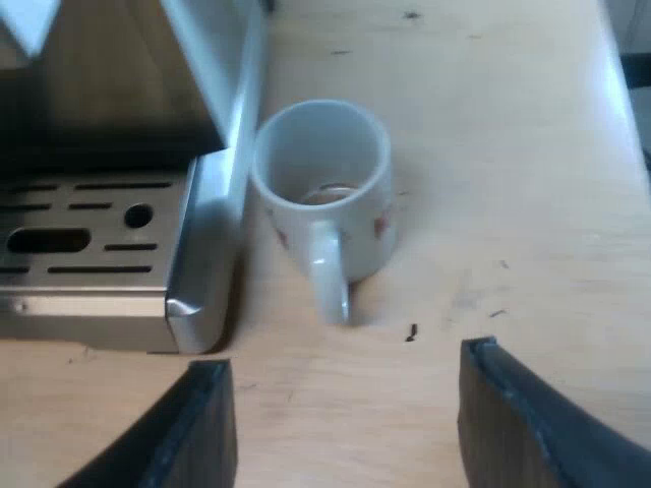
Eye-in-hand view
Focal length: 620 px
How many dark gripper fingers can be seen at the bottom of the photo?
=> There are two dark gripper fingers.
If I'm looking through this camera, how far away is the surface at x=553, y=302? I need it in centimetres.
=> 39.9 cm
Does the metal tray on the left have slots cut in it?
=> Yes, the metal tray has slots cut in it.
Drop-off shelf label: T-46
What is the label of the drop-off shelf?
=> T-46
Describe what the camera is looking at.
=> A white mug with some reddish markings stands on a pale wooden surface, next to a shiny metal machine with a slotted tray. The surface has a few small dark marks, and two dark gripper fingers reach in from the bottom of the view.
